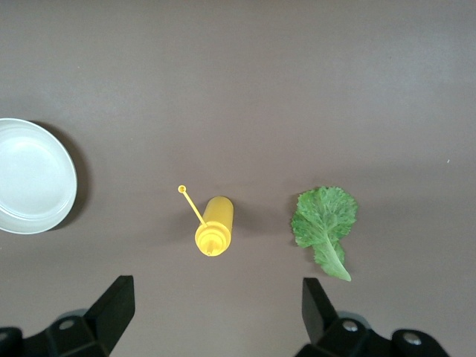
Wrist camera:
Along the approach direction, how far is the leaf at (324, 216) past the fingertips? 327 mm
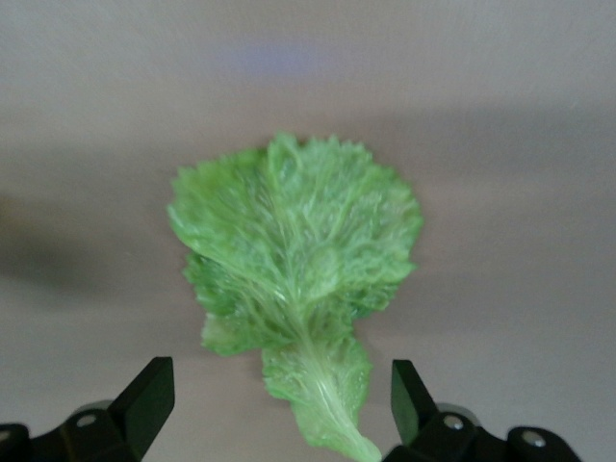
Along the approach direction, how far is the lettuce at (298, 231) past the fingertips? 9 mm
